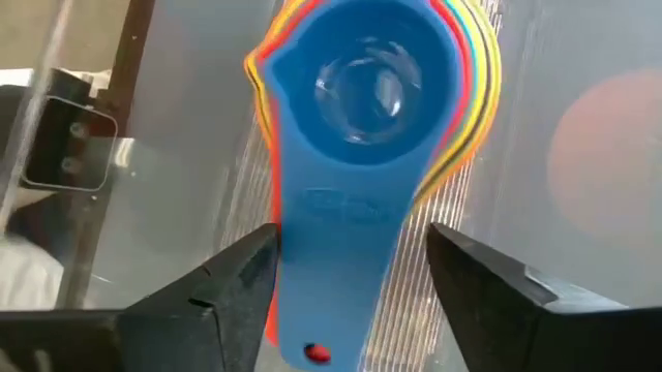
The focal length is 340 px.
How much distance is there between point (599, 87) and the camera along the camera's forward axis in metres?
0.160

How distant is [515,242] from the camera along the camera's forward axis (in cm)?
16.1

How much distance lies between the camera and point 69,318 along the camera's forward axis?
0.034 meters

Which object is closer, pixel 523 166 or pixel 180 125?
pixel 523 166

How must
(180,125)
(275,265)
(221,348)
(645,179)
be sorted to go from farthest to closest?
(180,125)
(645,179)
(275,265)
(221,348)

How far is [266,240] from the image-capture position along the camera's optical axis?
9.1 cm

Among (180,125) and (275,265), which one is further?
(180,125)

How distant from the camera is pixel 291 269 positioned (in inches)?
4.26

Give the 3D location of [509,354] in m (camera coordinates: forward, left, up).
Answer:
(0.066, -0.036, -0.034)

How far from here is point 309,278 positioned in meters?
0.108

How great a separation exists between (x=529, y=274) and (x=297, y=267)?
0.065 m

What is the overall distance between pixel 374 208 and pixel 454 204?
0.083m

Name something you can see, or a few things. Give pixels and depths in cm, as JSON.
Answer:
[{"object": "blue handle", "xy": [336, 216], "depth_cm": 10.2}, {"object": "blue cup", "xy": [361, 84], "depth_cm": 10.6}]

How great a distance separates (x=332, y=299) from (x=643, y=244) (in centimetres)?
14.9

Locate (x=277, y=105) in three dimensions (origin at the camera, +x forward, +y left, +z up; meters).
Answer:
(0.101, 0.016, 0.025)

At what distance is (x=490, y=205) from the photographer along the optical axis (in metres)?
0.164

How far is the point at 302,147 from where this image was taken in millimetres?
101
